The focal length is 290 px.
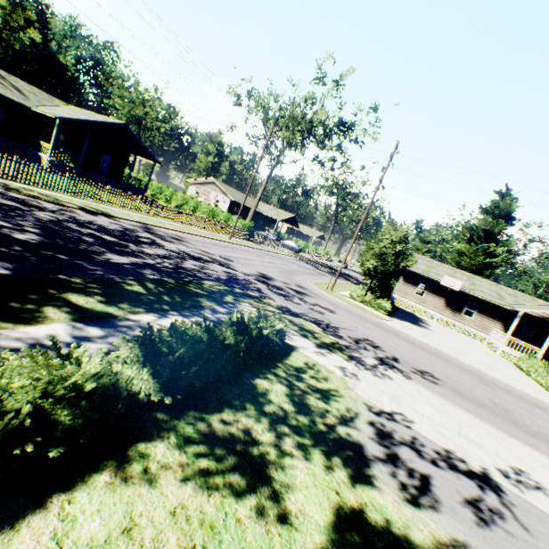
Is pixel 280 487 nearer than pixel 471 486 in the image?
Yes

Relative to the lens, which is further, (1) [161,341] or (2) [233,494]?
(1) [161,341]

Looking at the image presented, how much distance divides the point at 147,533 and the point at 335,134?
41.7 meters

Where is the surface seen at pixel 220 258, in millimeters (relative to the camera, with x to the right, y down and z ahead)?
(-3292, -949, 17314)

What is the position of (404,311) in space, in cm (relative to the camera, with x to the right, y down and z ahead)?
(1382, 395, 3071)

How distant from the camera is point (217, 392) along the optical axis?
5121mm

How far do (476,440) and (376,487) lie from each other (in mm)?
4679

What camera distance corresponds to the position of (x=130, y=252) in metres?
11.1

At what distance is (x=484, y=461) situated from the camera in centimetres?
664

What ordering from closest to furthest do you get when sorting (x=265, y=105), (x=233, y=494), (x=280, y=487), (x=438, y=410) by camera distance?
(x=233, y=494), (x=280, y=487), (x=438, y=410), (x=265, y=105)

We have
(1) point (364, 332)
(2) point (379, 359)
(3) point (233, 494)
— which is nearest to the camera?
(3) point (233, 494)

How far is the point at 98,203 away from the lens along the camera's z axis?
18.2 meters

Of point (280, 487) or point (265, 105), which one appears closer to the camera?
point (280, 487)

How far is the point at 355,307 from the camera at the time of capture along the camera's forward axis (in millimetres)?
19762

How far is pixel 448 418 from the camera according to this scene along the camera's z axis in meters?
8.01

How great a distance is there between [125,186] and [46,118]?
8694mm

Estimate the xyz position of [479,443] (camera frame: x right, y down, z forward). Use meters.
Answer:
(5.15, 4.26, 7.33)

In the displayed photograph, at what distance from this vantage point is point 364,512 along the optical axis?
3.96 m

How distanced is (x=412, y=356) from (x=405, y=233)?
37.0 feet

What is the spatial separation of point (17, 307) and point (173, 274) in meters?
5.86

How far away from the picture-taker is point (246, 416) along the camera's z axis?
482cm

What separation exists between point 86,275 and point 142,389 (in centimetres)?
505

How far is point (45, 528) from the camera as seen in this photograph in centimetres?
244
